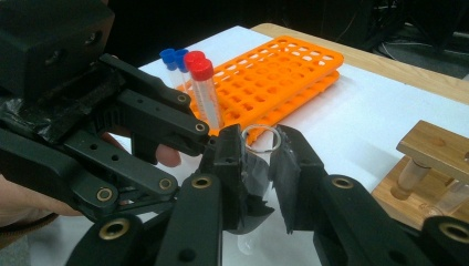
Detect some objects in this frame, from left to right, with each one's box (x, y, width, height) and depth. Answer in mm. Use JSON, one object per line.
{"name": "orange test tube rack", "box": [213, 35, 131, 94], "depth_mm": 316}
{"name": "wooden test tube rack", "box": [372, 121, 97, 108], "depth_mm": 161}

